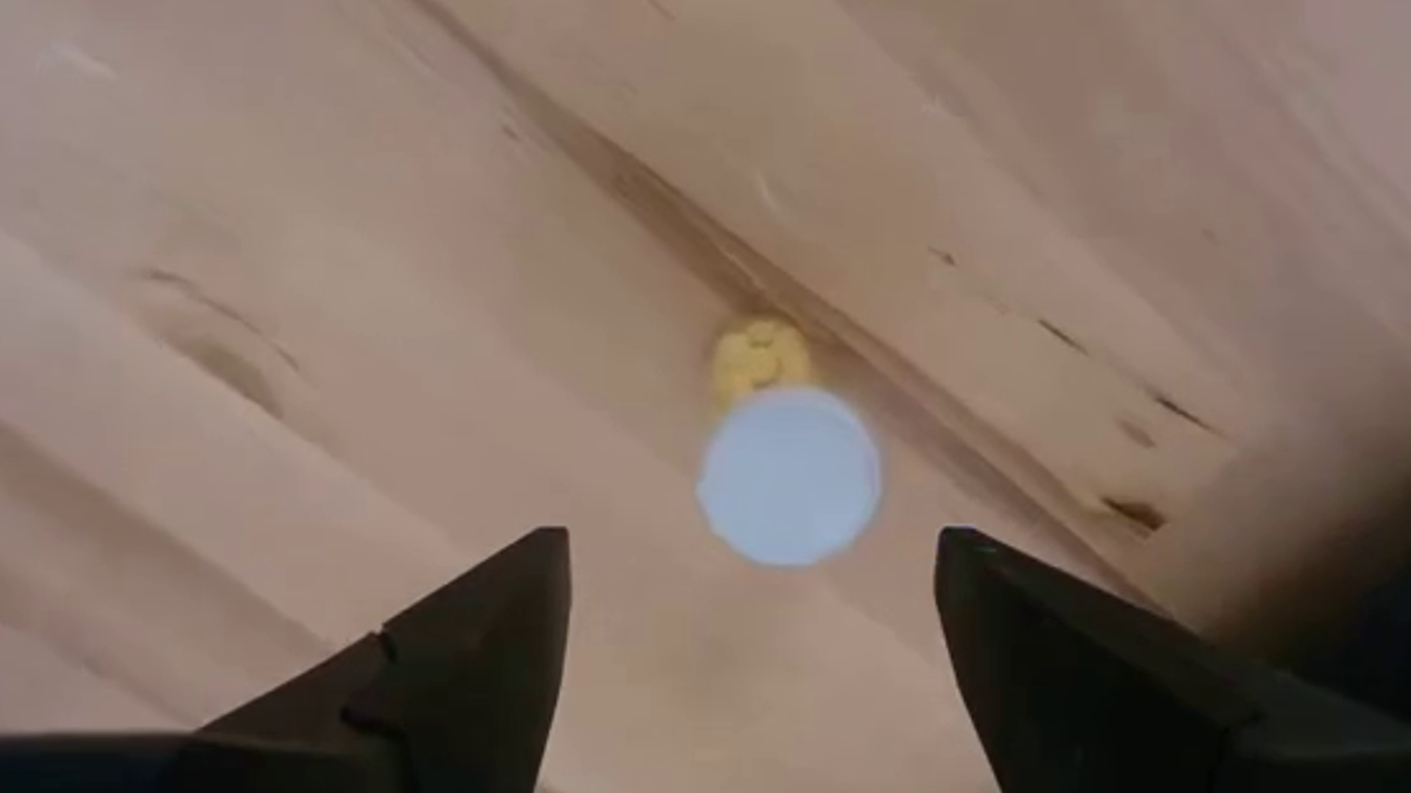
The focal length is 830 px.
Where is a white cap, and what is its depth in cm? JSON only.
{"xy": [789, 486], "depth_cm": 11.7}
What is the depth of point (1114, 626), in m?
0.07
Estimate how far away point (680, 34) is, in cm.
15.5
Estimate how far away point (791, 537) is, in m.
0.12
